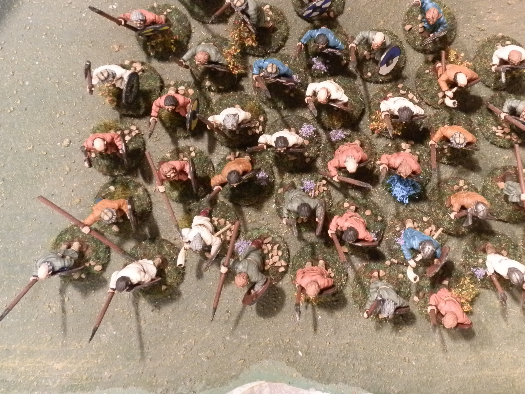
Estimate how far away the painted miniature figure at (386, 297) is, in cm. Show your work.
Edges: (379, 270), (379, 318)
Real size ~ 2.0 cm
Apparent size = 318 - 270 = 48 px
Focal length ~ 550 px
Distance = focal length * real size / apparent size = 550 * 2.0 / 48 = 22.9 cm
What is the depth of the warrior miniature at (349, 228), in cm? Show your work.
Edges: (329, 225), (377, 242)
Real size ~ 2.1 cm
Apparent size = sqrt((377 - 329)**2 + (242 - 225)**2) = 51 px
Distance = focal length * real size / apparent size = 550 * 2.1 / 51 = 22.6 cm
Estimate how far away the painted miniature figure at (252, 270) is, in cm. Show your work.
Edges: (234, 260), (262, 288)
Real size ~ 1.7 cm
Apparent size = sqrt((262 - 234)**2 + (288 - 260)**2) = 40 px
Distance = focal length * real size / apparent size = 550 * 1.7 / 40 = 23.4 cm
